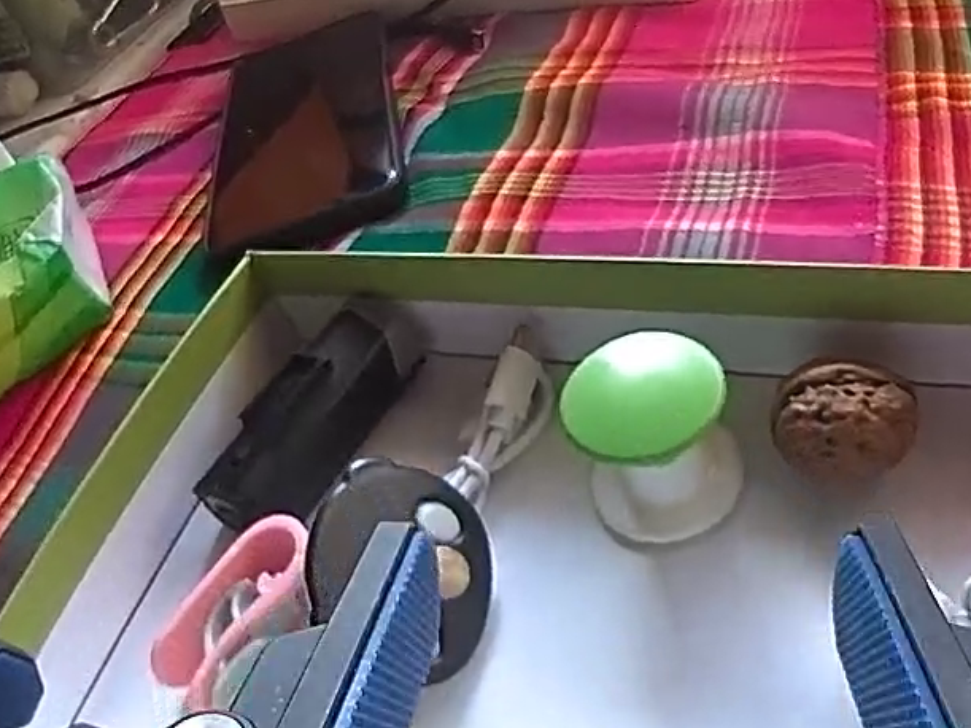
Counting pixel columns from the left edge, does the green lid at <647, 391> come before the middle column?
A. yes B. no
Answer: B
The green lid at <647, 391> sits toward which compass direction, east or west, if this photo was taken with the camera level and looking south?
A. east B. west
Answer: B
